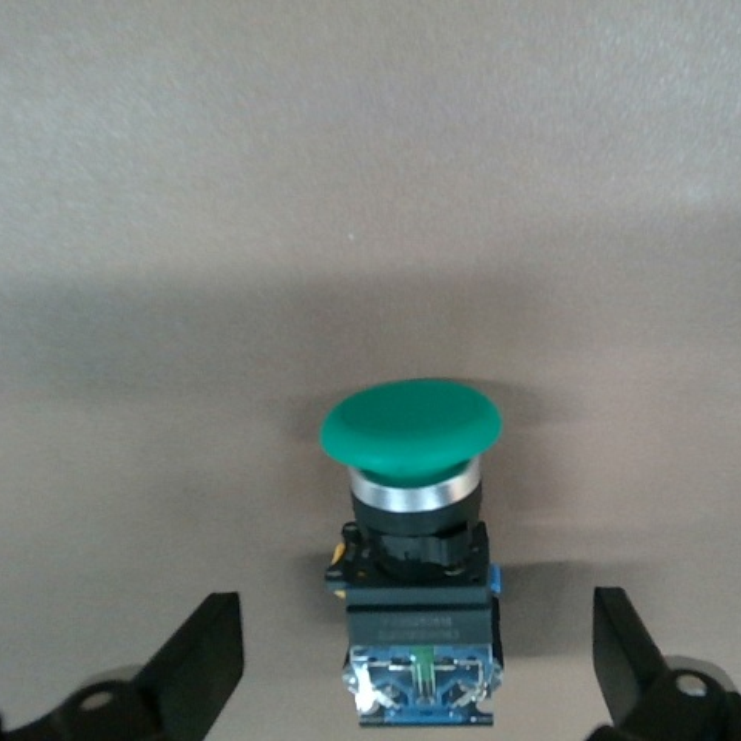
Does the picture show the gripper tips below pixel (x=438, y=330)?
yes
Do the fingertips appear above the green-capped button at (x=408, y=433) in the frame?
no
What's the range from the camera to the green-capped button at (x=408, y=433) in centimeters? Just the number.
12.4
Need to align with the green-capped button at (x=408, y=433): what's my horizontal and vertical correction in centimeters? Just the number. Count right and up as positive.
(0.0, 5.4)
